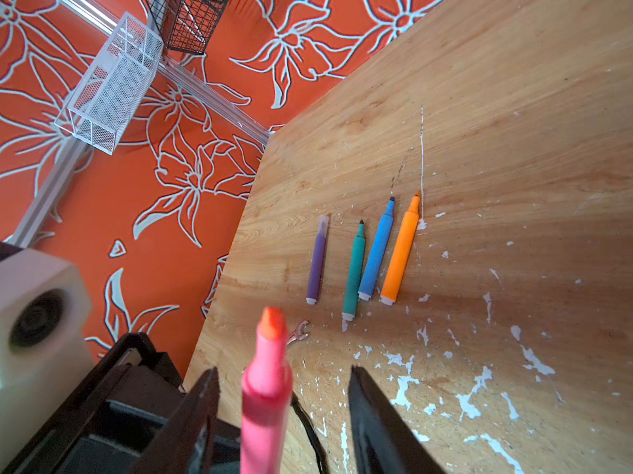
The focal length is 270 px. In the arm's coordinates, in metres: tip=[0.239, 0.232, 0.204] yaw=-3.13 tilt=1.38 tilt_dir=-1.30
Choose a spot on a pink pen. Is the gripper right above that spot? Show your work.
Pink pen: pixel (268, 376)
Where the gripper would land: (509, 437)
Error right in the picture: about 0.021 m (measured parallel to the ground, though from here the point appears left of the landing spot)
Error up in the picture: about -0.008 m (measured parallel to the ground, though from here the point appears above the landing spot)
Picture right, in the arm's axes = (cos(yaw), sin(yaw)) = (cos(-3.13), sin(-3.13)) = (-1.000, -0.012)
Picture up, in the arm's axes = (-sin(yaw), cos(yaw)) = (0.012, -1.000)
Move = error right * picture right + error up * picture up = 0.021 * (-1.000, -0.012) + (-0.008) * (0.012, -1.000) = (-0.021, 0.008) m
Goal = tip + move = (0.239, 0.232) + (-0.021, 0.008) = (0.218, 0.240) m
Length of the move = sqrt((-0.021)^2 + 0.008^2) = 0.022 m
Lined up (within 0.02 m)? 0.022 >= 0.02, so no
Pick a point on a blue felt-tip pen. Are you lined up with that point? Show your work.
Blue felt-tip pen: pixel (386, 219)
Where the gripper would land: (509, 437)
Error right in the picture: about -0.018 m
Error up in the picture: about 0.202 m
Picture right, in the arm's axes = (cos(yaw), sin(yaw)) = (cos(-3.13), sin(-3.13)) = (-1.000, -0.012)
Picture up, in the arm's axes = (-sin(yaw), cos(yaw)) = (0.012, -1.000)
Move = error right * picture right + error up * picture up = -0.018 * (-1.000, -0.012) + 0.202 * (0.012, -1.000) = (0.020, -0.202) m
Goal = tip + move = (0.239, 0.232) + (0.020, -0.202) = (0.259, 0.030) m
Length of the move = sqrt(0.020^2 + (-0.202)^2) = 0.203 m
Lined up (within 0.02 m)? 0.203 >= 0.02, so no
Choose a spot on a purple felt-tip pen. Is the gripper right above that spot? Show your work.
Purple felt-tip pen: pixel (318, 259)
Where the gripper would land: (509, 437)
Error right in the picture: about -0.136 m
Error up in the picture: about 0.221 m
Picture right, in the arm's axes = (cos(yaw), sin(yaw)) = (cos(-3.13), sin(-3.13)) = (-1.000, -0.012)
Picture up, in the arm's axes = (-sin(yaw), cos(yaw)) = (0.012, -1.000)
Move = error right * picture right + error up * picture up = -0.136 * (-1.000, -0.012) + 0.221 * (0.012, -1.000) = (0.139, -0.219) m
Goal = tip + move = (0.239, 0.232) + (0.139, -0.219) = (0.378, 0.013) m
Length of the move = sqrt(0.139^2 + (-0.219)^2) = 0.259 m
Lined up (within 0.02 m)? 0.259 >= 0.02, so no
